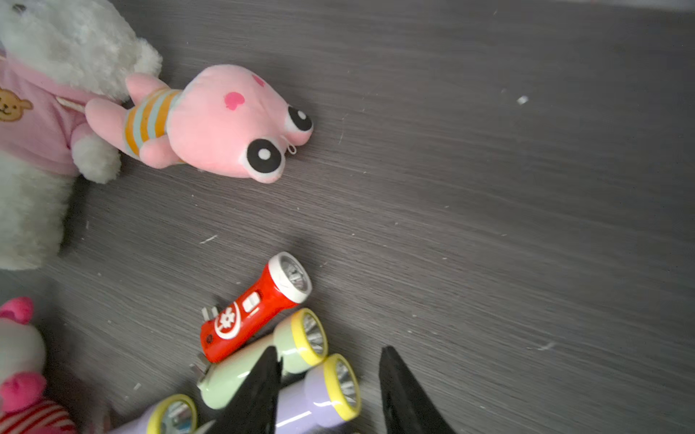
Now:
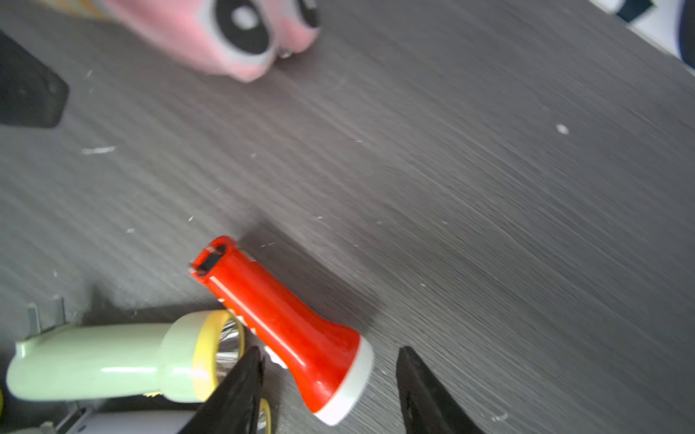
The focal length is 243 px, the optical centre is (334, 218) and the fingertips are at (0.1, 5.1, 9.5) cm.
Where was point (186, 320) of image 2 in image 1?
[281, 324]
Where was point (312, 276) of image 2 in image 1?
[360, 276]
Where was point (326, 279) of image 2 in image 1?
[370, 276]
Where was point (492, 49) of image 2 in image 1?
[442, 67]
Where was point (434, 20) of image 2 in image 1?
[392, 67]
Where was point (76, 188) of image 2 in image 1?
[203, 267]
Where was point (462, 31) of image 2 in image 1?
[415, 65]
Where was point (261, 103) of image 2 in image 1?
[294, 173]
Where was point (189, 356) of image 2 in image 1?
[292, 342]
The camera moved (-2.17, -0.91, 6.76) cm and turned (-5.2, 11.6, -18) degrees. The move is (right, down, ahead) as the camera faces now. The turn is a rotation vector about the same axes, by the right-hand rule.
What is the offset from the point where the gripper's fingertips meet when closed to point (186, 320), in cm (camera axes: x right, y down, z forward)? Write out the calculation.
In image 1: (281, 324)
Lens distortion: small, but non-square pixels can throw off triangulation
Depth by eye ≈ 14.2 cm
Right of the camera ≈ -8.6 cm
Down from the camera ≈ 5.5 cm
Offset = (right, down, depth) − fingertips = (-8.6, 5.5, 14.2) − (0.1, 5.1, 9.5) = (-8.7, 0.4, 4.7) cm
If I closed now, would that point be between the fingertips? no
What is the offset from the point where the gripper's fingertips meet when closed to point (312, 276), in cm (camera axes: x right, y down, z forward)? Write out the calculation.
In image 1: (360, 276)
Lens distortion: small
Without the rotation = (360, 276) rotated by (5.2, -11.6, 18) degrees = (296, 251)
Shift in y = 251 − 276 = -25 px
Pixels from centre = 251 − 218 = 33 px
Depth = (focal length × move down − pixels from centre × move ahead) / shift = (243 × (-0.91) − 33 × 6.76) / (-25) = (-221.13 − 223.08) / (-25) = -444.21 / (-25) = 17.8 cm
Right of the camera ≈ -1.6 cm
Down from the camera ≈ 3.9 cm
Offset = (right, down, depth) − fingertips = (-1.6, 3.9, 17.8) − (0.1, 5.1, 9.5) = (-1.7, -1.2, 8.3) cm
If I closed now, would that point be between the fingertips? no
